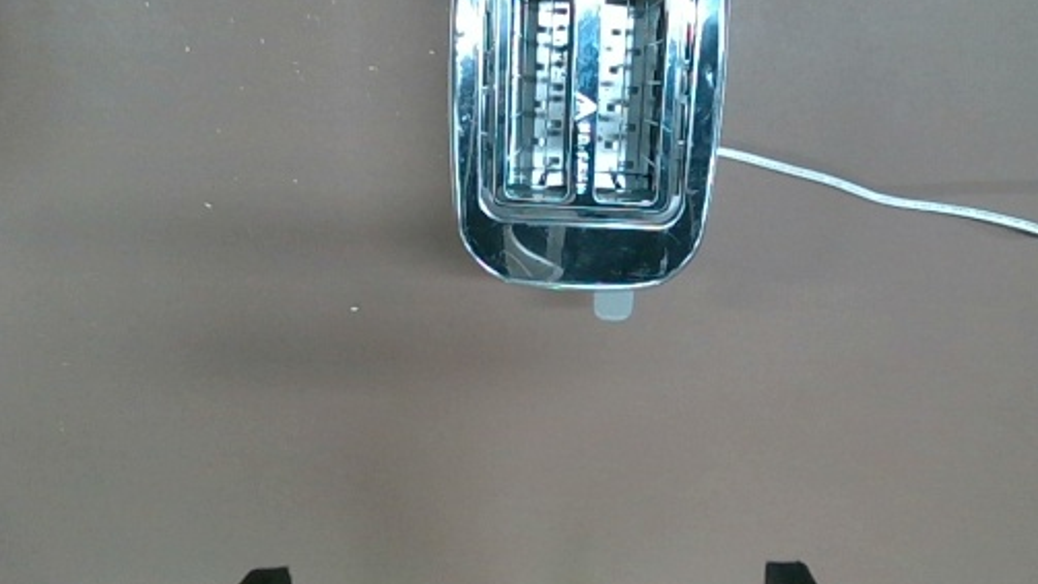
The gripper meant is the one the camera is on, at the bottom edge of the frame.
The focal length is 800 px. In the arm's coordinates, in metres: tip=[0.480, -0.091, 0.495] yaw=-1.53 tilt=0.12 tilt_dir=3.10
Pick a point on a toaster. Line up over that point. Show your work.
Toaster: at (589, 102)
Where the gripper would land: (564, 266)
Error right in the image ~ 0.015 m
Error up in the image ~ 0.093 m
Image right, in the arm's axes = (cos(yaw), sin(yaw)) = (cos(-1.53), sin(-1.53)) = (0.041, -0.999)
Image up, in the arm's axes = (-sin(yaw), cos(yaw)) = (0.999, 0.041)
Move = error right * image right + error up * image up = 0.015 * (0.041, -0.999) + 0.093 * (0.999, 0.041) = (0.094, -0.011) m
Target = tip + move = (0.480, -0.091) + (0.094, -0.011) = (0.574, -0.102) m
Length of the move = sqrt(0.094**2 + (-0.011)**2) = 0.095 m
Already lined up (within 0.02 m)? 0.095 >= 0.02, so no
